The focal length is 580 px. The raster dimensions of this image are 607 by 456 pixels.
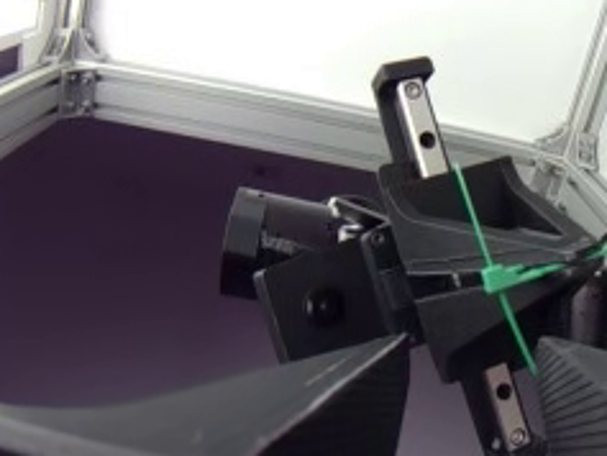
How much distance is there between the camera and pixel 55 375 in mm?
1657

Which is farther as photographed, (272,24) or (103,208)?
(103,208)

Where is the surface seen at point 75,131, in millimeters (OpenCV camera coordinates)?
(-1359, -519, 3193)

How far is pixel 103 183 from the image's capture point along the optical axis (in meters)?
2.85

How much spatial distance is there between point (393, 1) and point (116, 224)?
2.07m

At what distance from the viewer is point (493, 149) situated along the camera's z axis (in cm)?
76.8

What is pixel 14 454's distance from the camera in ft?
0.16

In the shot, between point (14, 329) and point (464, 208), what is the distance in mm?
1933

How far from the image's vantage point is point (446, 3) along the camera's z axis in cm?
72.5

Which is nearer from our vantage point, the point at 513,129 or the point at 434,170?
the point at 434,170

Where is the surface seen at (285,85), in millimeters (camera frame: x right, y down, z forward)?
(-30, -196, 802)

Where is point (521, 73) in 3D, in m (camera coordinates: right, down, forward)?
(0.298, -0.219, 0.752)

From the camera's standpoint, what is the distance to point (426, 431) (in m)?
1.69

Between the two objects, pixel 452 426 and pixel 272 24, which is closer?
pixel 272 24

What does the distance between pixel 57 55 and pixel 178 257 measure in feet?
5.50

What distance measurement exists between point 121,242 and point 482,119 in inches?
76.02

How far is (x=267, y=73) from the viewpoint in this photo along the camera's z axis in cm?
79.6

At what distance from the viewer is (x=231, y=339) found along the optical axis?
1.99m

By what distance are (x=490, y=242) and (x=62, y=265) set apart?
225.3 centimetres

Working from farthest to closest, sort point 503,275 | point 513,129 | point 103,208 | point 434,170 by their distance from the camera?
point 103,208, point 513,129, point 434,170, point 503,275

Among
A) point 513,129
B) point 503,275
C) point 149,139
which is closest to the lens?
point 503,275

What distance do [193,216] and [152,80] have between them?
1.98m

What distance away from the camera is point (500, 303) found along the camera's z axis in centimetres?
15.1
